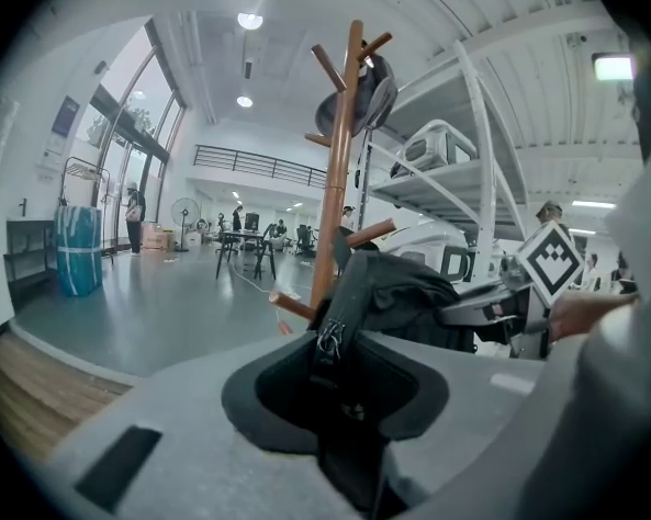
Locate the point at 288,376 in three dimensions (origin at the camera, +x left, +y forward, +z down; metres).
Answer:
(0.020, 0.079, 0.063)

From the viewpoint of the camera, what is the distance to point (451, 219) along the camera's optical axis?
45.18 inches

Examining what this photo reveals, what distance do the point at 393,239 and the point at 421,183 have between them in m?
0.27

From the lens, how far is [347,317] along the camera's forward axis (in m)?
0.11

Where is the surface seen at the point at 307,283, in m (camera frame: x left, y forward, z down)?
(0.306, 2.874, 0.412)

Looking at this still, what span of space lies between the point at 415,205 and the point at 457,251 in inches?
20.49

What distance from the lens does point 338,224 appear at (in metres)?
0.24

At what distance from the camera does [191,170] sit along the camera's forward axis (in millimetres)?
4039

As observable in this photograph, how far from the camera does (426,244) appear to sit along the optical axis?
545mm

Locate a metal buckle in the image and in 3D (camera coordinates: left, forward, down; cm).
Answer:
[333, 338], at (-0.5, 10.3, 5.1)

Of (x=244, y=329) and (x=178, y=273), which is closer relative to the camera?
(x=244, y=329)

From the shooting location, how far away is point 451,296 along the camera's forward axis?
0.609 feet

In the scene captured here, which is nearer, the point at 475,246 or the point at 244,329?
the point at 475,246

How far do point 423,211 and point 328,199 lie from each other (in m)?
1.06

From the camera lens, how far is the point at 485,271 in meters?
0.31

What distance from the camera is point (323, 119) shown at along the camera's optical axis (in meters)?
0.25

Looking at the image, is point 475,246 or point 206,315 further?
point 206,315

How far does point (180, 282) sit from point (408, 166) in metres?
2.87
